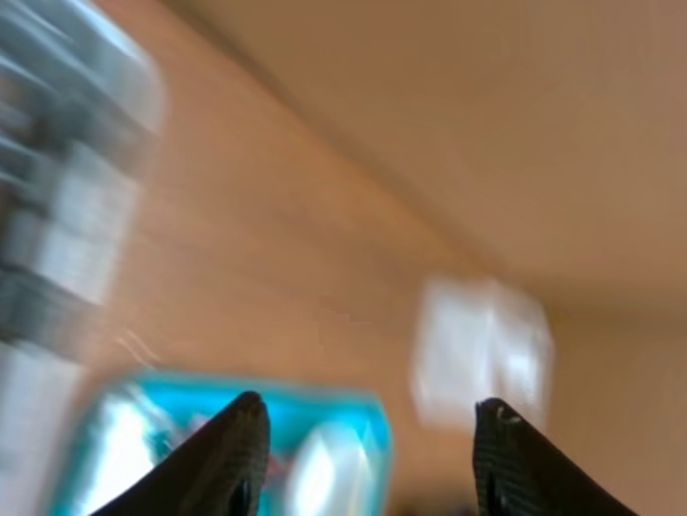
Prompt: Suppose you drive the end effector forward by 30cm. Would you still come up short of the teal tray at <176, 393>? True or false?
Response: False

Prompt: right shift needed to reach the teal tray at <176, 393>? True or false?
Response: False

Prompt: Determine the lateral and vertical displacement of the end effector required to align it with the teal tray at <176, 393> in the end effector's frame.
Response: 15.6cm left and 21.5cm down

